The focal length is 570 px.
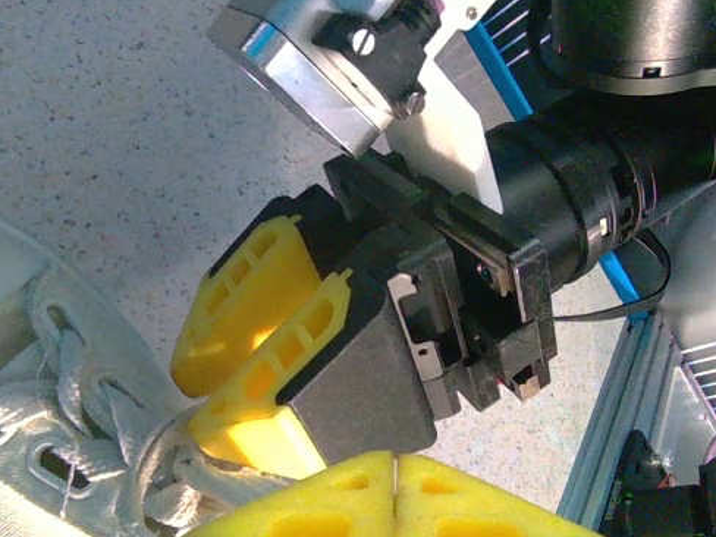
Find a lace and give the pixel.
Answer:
(204, 473)

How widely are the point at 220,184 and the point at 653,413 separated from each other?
1.737 ft

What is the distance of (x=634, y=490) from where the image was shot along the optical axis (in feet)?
1.579

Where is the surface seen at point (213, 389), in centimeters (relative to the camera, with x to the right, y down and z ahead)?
(-4.7, 4.0, 18.8)

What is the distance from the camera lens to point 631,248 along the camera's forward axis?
0.695 meters

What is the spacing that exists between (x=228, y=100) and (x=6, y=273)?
197 millimetres

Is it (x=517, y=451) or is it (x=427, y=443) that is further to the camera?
(x=517, y=451)

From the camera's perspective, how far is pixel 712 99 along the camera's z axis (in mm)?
185

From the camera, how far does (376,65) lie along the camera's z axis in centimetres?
12.9

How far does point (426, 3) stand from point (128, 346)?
6.10 inches

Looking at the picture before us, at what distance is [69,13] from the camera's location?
303 millimetres

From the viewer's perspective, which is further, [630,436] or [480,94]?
[480,94]

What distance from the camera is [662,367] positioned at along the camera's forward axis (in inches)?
26.15

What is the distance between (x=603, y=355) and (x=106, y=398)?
1.695 feet

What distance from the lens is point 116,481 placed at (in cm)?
16.9

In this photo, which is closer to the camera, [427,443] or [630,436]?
[427,443]

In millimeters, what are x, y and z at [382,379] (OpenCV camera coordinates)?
(6, 29, 149)

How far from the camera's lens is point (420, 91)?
5.40 inches
